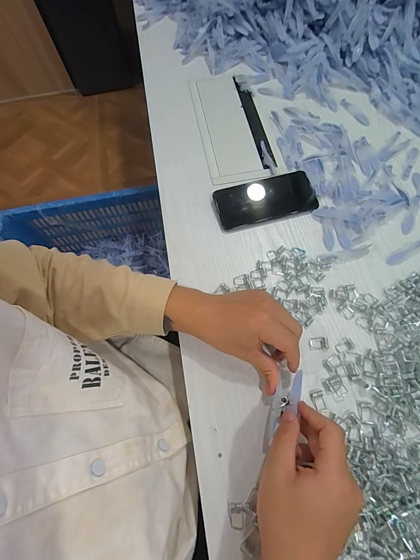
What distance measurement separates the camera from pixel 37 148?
1.683 metres

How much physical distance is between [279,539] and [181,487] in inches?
6.04

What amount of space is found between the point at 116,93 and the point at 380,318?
2128mm

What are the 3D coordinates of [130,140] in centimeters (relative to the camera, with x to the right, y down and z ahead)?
(-43.1, -76.0, 157.3)

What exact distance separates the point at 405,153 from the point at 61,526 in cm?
69.6

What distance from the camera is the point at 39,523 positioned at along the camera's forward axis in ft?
0.763

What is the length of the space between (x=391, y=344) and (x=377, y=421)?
0.319 ft

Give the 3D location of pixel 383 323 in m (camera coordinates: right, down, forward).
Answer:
(0.231, 0.058, 0.385)

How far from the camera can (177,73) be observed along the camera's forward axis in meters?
0.650

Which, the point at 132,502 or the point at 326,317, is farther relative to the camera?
the point at 326,317

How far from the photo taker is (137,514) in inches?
11.40

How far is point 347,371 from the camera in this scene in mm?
364

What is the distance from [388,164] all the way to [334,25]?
1.201 feet

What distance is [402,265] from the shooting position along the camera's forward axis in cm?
42.4

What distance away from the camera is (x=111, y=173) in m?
1.535

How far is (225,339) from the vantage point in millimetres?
340

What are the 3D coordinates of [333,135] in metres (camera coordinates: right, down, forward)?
(0.224, -0.263, 0.527)

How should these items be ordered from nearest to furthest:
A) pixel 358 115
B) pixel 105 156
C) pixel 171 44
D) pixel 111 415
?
1. pixel 111 415
2. pixel 358 115
3. pixel 171 44
4. pixel 105 156

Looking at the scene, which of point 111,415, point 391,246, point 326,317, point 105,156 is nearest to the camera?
point 111,415

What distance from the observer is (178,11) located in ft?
2.424

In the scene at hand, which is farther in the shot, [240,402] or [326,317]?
[326,317]

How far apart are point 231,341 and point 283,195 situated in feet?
0.894

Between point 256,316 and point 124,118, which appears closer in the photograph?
point 256,316
